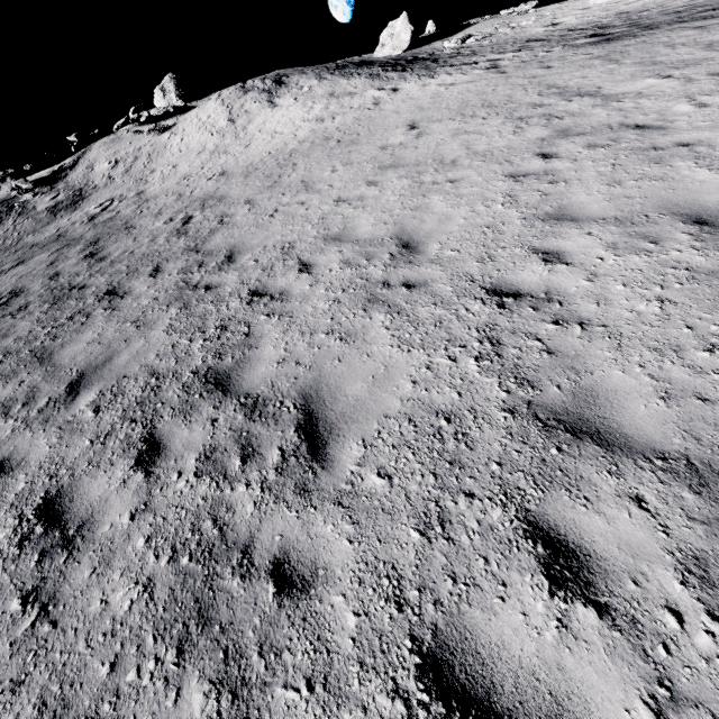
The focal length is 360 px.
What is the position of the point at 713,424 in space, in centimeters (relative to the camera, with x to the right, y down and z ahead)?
(288, 53, 292)

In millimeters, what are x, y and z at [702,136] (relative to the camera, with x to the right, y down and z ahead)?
(6213, -4037, 6508)

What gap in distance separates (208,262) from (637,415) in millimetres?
8230

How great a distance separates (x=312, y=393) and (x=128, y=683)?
9.04 ft

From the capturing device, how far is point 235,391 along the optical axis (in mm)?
4609

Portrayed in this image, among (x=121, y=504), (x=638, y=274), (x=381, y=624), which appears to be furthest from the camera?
(x=638, y=274)

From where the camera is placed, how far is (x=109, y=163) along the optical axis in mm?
20734

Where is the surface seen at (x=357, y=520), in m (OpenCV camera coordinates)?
(-0.01, 1.35, 3.01)

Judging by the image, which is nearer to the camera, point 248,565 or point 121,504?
point 248,565

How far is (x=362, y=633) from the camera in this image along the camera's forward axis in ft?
7.98

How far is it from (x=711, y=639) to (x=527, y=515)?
1.08 metres

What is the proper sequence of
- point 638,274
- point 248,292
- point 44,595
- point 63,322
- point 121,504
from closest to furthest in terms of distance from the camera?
1. point 44,595
2. point 121,504
3. point 638,274
4. point 248,292
5. point 63,322

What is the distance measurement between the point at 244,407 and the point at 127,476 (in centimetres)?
140

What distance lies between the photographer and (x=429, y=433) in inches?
137

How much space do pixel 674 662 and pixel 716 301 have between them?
356cm

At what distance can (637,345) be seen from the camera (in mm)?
3674

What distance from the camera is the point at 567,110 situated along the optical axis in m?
9.56

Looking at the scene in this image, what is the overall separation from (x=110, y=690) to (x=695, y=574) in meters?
3.96

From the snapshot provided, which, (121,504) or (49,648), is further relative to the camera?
(121,504)

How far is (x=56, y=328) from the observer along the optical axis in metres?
7.25

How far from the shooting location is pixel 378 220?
25.1 feet

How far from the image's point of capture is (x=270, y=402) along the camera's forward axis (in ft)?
14.1

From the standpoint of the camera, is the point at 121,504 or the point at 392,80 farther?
the point at 392,80
